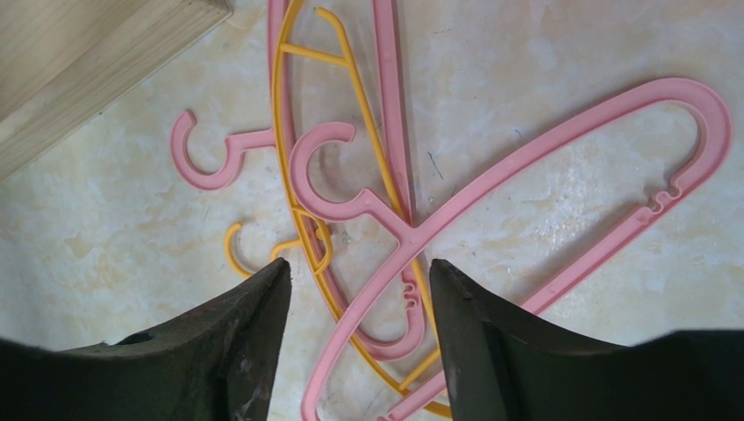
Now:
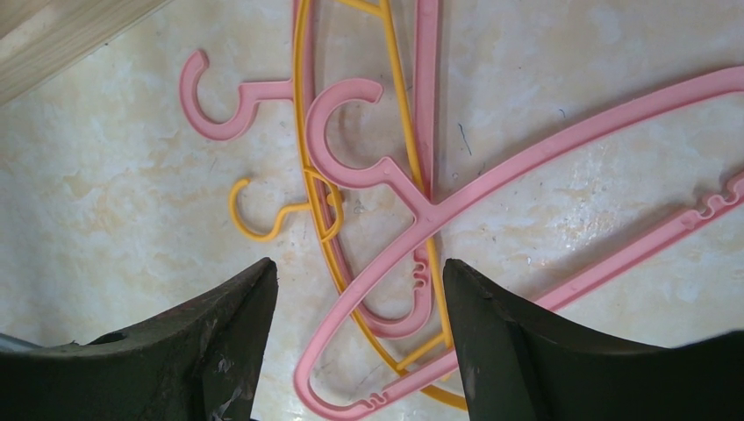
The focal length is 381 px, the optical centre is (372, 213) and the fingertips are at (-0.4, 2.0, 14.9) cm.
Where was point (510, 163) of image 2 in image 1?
[477, 182]
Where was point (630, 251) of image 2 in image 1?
[596, 250]
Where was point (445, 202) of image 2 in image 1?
[423, 224]
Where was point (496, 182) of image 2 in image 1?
[467, 201]
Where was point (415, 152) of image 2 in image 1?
[391, 182]
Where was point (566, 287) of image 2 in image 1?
[545, 290]
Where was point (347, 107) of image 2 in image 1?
[326, 148]
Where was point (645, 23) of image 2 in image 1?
[576, 50]
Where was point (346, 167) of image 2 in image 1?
[330, 202]
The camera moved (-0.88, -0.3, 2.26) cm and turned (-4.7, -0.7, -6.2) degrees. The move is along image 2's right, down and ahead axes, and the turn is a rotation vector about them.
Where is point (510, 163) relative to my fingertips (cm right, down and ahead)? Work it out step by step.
Same point in image 1: (477, 182)
Lens distortion: small
With the camera's turn undone = (477, 182) rotated by (4.7, 0.7, 6.2) degrees = (487, 162)
Shift in x = 487 − 510 = -23 px
Pixels from centre = 487 − 372 = 115 px
Depth = (focal length × move right − pixels from centre × move ahead) / shift = (381 × (-0.88) − 115 × 2.26) / (-23) = (-335.28 − 259.9) / (-23) = -595.18 / (-23) = 25.9 cm
Right of the camera = (x − centre x) × depth / focal length = (510 − 372) × 25.9 / 381 = 9.4 cm
Down from the camera = (y − centre y) × depth / focal length = (163 − 213) × 25.9 / 381 = -3.4 cm
Offset = (right, down, depth) − fingertips = (9.4, -3.4, 25.9) − (-0.4, 2.0, 14.9) = (9.8, -5.4, 11.0) cm
Between the fingers? no
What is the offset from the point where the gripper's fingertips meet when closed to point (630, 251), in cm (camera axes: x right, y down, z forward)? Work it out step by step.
Same point in image 1: (596, 250)
Lens distortion: small
With the camera's turn undone = (596, 250) rotated by (4.7, 0.7, 6.2) degrees = (597, 243)
Shift in x = 597 − 630 = -33 px
Pixels from centre = 597 − 372 = 225 px
Depth = (focal length × move right − pixels from centre × move ahead) / shift = (381 × (-0.88) − 225 × 2.26) / (-33) = (-335.28 − 508.5) / (-33) = -843.78 / (-33) = 25.6 cm
Right of the camera ≈ 17.6 cm
Down from the camera ≈ 2.6 cm
Offset = (right, down, depth) − fingertips = (17.6, 2.6, 25.6) − (-0.4, 2.0, 14.9) = (18.0, 0.6, 10.7) cm
Between the fingers? no
